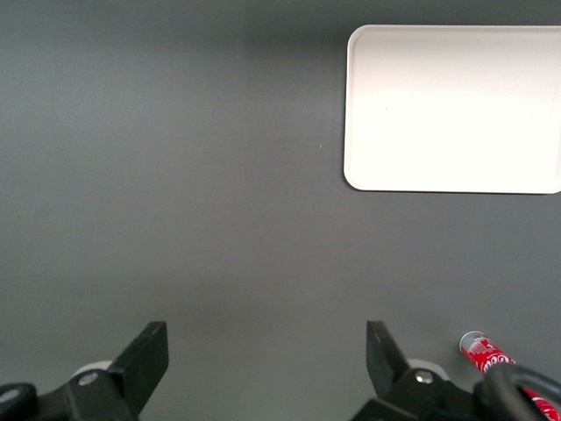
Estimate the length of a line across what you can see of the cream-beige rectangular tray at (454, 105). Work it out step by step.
Actual span: about 26.1 cm
Edge pixels: (452, 190), (453, 26)
Apparent span = sqrt((453 - 452)^2 + (190 - 26)^2) = 164 px
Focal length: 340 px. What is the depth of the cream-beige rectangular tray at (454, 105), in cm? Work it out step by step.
Distance from the camera = focal length * actual span / apparent span = 340 * 26.1 / 164 = 54.1 cm
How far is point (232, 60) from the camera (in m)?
0.547
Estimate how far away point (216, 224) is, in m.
0.578
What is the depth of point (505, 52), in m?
0.533
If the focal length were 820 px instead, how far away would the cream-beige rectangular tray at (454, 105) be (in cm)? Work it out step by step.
Distance from the camera = focal length * actual span / apparent span = 820 * 26.1 / 164 = 130.5 cm
